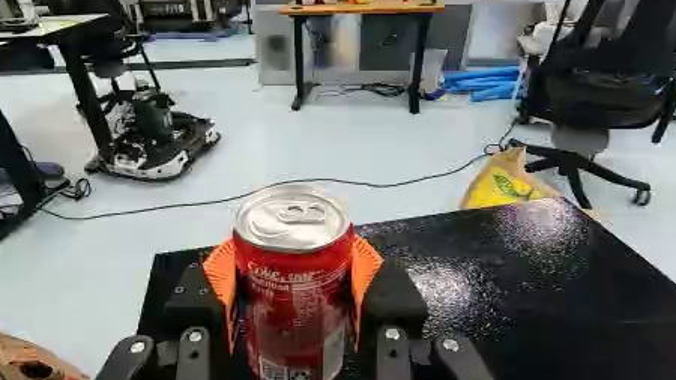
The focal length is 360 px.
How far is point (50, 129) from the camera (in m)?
2.684
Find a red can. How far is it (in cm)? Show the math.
Position in the image: (292, 232)
Endpoints: (247, 288), (341, 288)
Span in pixels = 341 - 247 = 94 px
Real span: about 4.5 cm
Depth = focal length * real span / span in pixels = 360 * 4.5 / 94 = 17.2 cm
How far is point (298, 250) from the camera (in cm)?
15.5
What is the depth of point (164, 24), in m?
4.857
